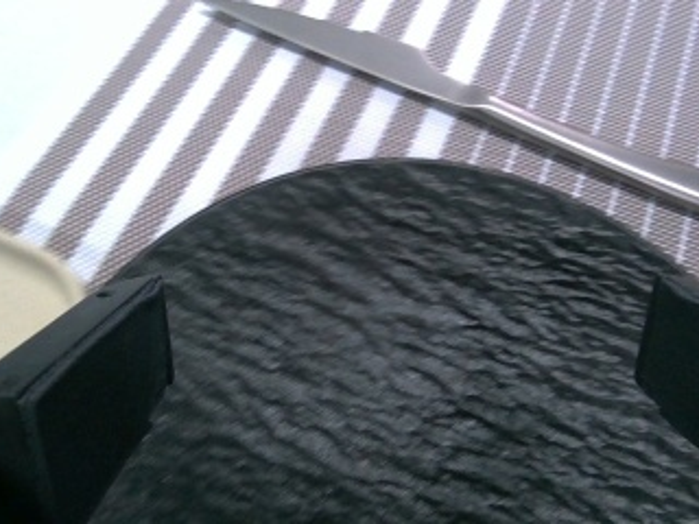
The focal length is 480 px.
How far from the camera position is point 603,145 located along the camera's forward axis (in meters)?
0.168

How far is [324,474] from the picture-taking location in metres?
0.127

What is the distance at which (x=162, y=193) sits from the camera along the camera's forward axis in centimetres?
17.0

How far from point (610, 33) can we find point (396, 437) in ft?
0.595

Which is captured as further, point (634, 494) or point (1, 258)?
point (1, 258)

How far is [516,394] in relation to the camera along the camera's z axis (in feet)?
0.434

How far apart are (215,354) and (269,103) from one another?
100 mm

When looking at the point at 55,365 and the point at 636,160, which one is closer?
the point at 55,365

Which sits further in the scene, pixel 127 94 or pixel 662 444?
pixel 127 94

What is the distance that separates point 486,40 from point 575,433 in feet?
0.497

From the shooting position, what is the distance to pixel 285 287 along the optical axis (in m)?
0.140

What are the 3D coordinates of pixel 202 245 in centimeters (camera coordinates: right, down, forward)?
(-4.3, -0.5, 14.0)

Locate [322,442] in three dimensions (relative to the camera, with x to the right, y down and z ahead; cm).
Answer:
(-0.7, 4.9, 12.9)

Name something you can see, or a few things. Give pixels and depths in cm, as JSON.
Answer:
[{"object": "knife", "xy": [505, 110], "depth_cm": 17.2}]

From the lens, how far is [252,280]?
0.140m

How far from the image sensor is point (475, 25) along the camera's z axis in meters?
0.195

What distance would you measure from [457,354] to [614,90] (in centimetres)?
12.6

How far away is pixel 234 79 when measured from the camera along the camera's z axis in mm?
188
